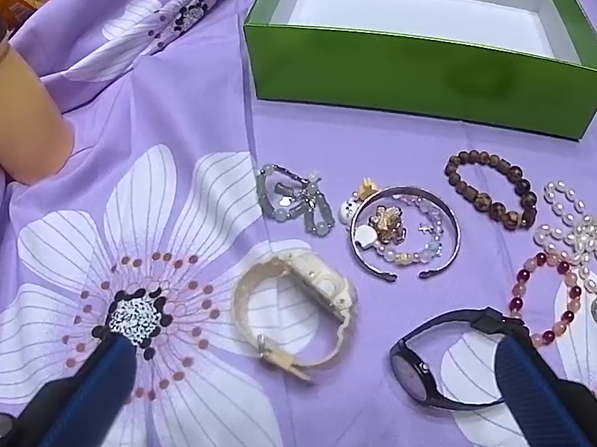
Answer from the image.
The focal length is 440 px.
1. Does dragging the tan jar rightward take it away from the middle of the image?
no
2. If the tan jar and the cream-coloured plastic watch swapped places, which way would the tan jar have to move across the image, right or left?
right
3. Viewed upside down, would the cream-coloured plastic watch look lower in the photo than the tan jar?
no
